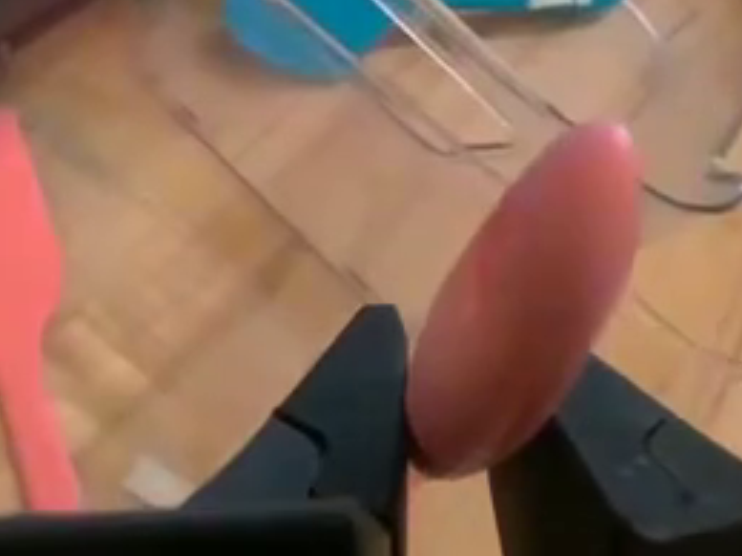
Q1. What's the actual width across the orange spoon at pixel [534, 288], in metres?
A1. 0.013 metres

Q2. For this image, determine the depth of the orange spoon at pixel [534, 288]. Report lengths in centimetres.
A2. 7.2 centimetres

